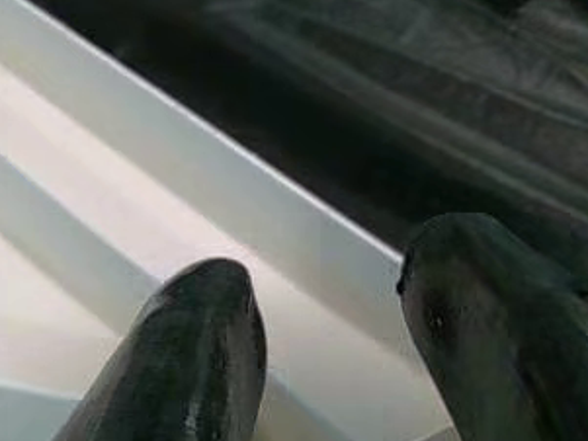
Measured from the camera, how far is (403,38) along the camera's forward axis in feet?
1.017

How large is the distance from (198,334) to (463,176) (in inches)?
7.62

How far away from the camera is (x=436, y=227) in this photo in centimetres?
9.7

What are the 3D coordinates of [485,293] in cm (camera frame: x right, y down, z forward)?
(2.0, 0.8, 8.3)

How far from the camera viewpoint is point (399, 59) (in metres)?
0.299

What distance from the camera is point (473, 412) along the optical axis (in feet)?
0.279

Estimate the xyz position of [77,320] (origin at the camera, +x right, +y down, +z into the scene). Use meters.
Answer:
(-0.051, 0.023, 0.184)

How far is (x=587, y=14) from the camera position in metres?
0.348

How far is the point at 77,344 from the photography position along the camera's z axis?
0.179 meters

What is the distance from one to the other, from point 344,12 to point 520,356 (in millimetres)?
261

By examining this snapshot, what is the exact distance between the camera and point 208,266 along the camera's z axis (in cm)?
9.4

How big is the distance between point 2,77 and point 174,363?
0.189 m

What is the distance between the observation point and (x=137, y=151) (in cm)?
21.6

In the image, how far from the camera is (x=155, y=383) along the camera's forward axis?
7.0 centimetres

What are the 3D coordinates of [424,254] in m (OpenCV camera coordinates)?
(0.016, 0.004, 0.098)
